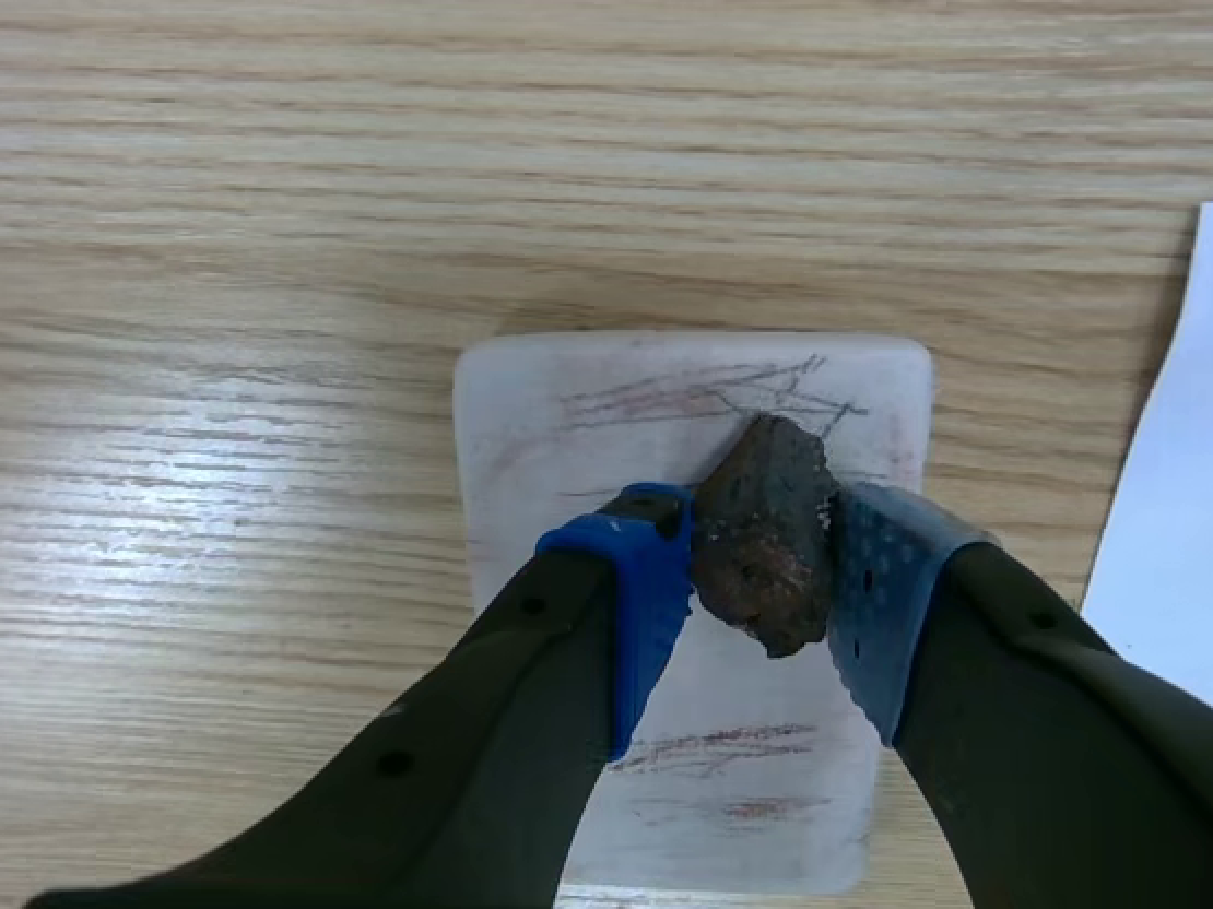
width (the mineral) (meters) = 0.020
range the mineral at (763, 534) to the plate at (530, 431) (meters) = 0.036
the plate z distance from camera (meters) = 0.112
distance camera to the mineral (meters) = 0.124
